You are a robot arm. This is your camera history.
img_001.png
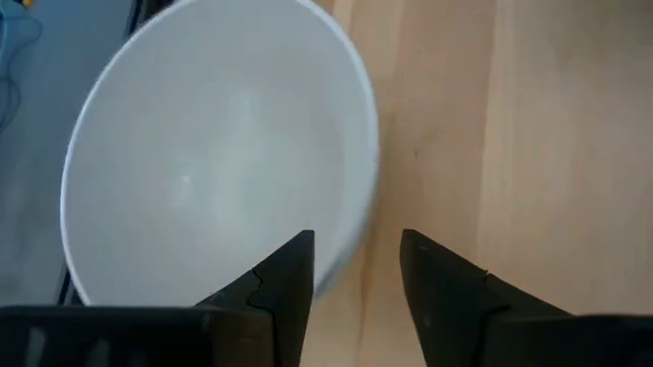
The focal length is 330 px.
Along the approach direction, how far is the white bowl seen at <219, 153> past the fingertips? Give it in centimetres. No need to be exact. 8 cm.
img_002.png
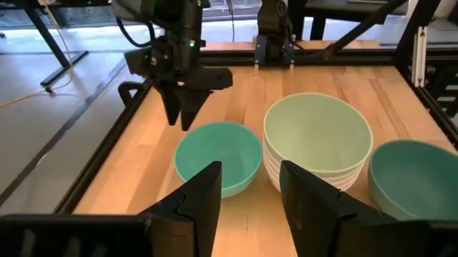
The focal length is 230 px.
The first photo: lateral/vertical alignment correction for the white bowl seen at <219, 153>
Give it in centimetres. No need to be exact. 7 cm left, then 1 cm up.
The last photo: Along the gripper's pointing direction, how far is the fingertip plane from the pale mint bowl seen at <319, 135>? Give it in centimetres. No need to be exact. 28 cm.
